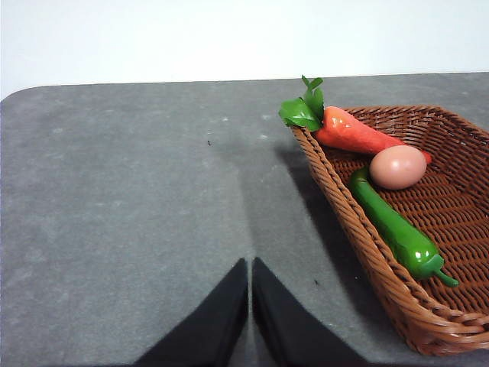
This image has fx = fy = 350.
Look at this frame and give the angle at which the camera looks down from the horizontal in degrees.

33

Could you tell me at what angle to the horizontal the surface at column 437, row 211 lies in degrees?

0

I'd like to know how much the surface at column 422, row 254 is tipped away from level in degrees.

28

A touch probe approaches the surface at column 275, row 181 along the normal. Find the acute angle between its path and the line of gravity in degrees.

0

